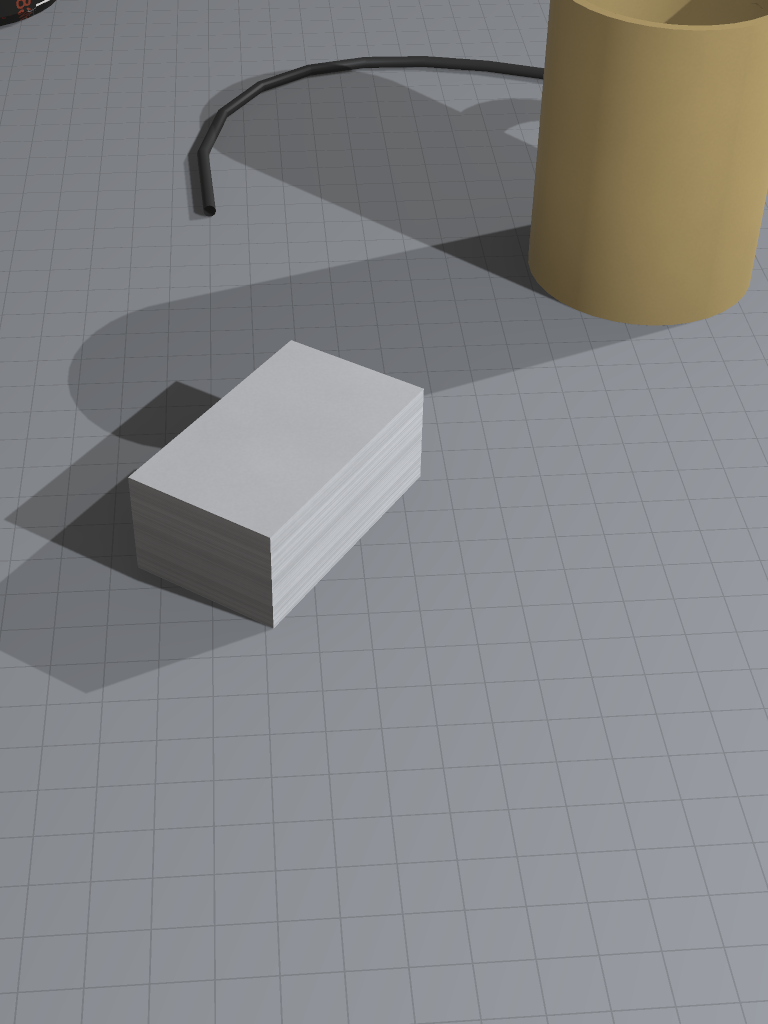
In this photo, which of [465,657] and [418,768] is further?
[465,657]

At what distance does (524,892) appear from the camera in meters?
0.315

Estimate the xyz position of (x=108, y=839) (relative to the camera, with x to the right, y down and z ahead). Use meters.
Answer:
(-0.055, 0.065, 0.324)

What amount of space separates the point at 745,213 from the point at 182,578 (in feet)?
0.643

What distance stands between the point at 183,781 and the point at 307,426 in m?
0.093

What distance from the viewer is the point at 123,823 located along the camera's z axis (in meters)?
0.327

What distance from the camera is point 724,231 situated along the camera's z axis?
17.93 inches

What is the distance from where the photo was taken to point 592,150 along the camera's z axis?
0.443 meters

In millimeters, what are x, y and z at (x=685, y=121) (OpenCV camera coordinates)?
(80, -103, 429)

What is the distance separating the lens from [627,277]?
46.1 cm

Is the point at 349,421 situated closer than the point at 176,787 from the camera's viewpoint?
No

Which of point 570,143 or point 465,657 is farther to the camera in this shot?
point 570,143

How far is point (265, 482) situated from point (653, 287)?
0.151m

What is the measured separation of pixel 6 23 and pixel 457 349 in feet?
0.895

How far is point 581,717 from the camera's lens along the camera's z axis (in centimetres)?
35.1

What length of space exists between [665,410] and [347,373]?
0.093 meters

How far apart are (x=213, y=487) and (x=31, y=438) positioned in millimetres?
80

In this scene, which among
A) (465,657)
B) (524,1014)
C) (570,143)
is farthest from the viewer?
(570,143)

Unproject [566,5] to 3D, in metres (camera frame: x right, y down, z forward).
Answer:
(0.048, -0.134, 0.430)

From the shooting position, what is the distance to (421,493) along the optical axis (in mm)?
409

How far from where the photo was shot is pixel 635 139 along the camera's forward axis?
43.4 centimetres

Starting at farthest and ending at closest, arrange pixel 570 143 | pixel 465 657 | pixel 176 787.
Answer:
pixel 570 143 > pixel 465 657 > pixel 176 787

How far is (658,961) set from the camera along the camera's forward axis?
304 mm
